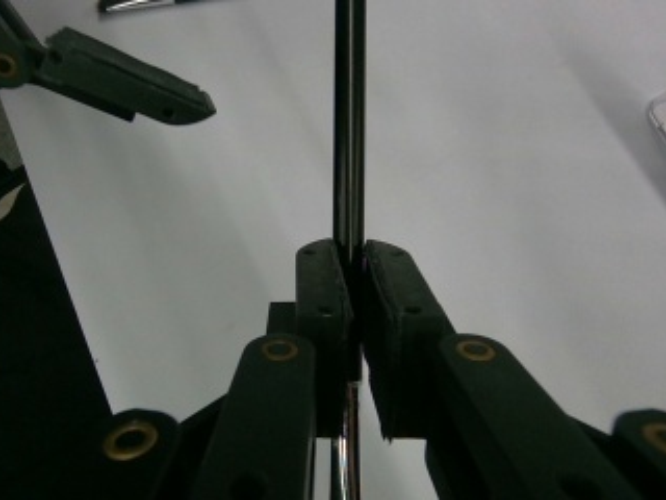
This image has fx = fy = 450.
Is point <346, 132> at less than 7 cm from the camera? Return a boolean.
False

Is point <113, 286> at less than 50 cm from the camera? Return a boolean.
True

Is point <540, 46> at less than 60 cm from the camera? Return a boolean.
True

Is point <650, 178> at less than 40 cm from the camera? Return a boolean.
True

Is point <377, 130> at less than 40 cm from the camera? Return a boolean.
True

Is point <198, 386> at less than 10 cm from the camera? Return a boolean.
False

Estimate, in the real 3D scene, the distance from point <650, 178> to point <540, 46>. [centimetres]
8.4

